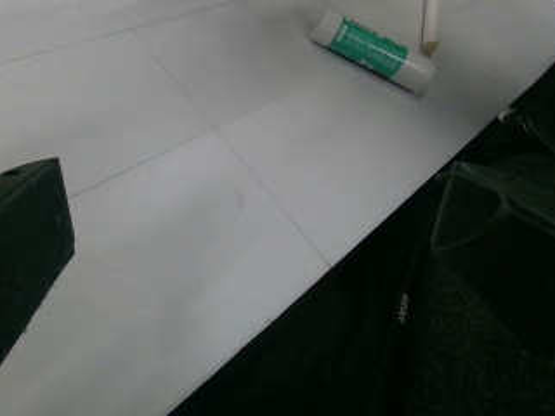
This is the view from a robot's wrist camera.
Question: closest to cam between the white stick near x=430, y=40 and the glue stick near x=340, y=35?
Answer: The glue stick

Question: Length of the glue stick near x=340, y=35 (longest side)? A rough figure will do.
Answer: 4 inches

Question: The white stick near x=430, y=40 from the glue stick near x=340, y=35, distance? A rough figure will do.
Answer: 4 inches

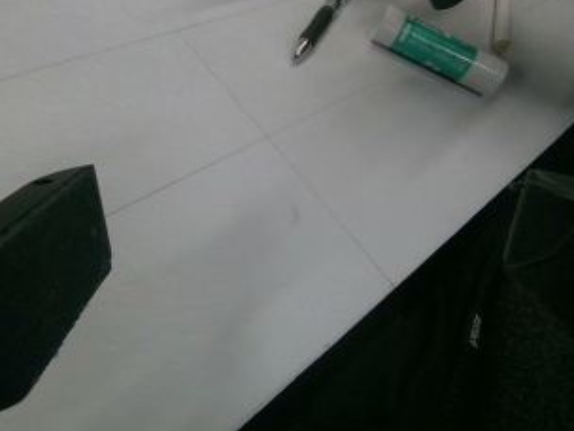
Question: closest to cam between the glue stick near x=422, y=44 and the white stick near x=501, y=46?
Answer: The glue stick

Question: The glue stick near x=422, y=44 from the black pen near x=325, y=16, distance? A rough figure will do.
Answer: 3 inches

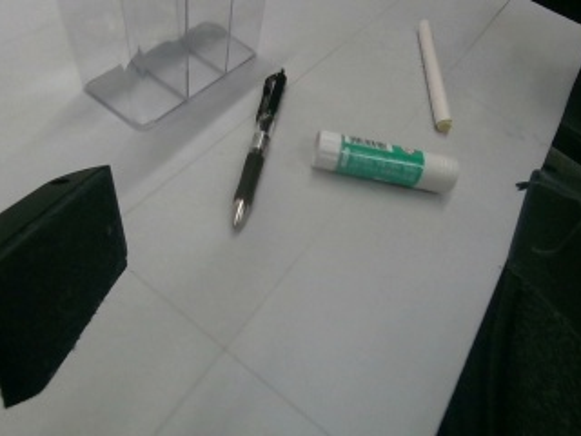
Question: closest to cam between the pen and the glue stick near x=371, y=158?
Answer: The glue stick

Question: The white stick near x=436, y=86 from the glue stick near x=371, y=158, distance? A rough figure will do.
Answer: 5 inches

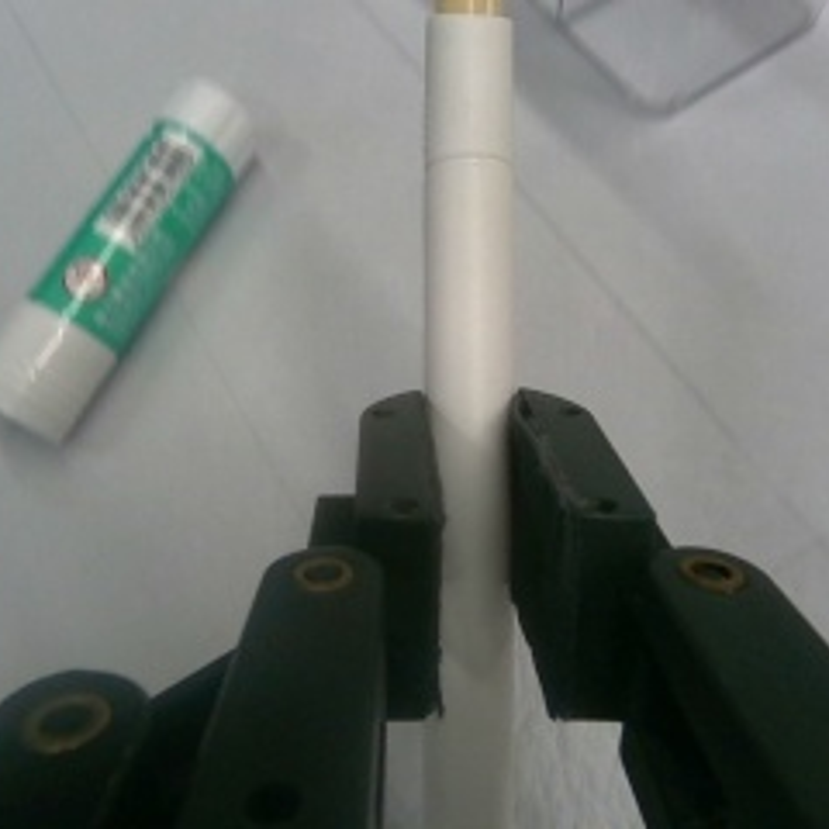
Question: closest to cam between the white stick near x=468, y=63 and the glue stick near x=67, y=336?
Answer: The white stick

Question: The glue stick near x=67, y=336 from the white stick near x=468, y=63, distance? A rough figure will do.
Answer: 5 inches

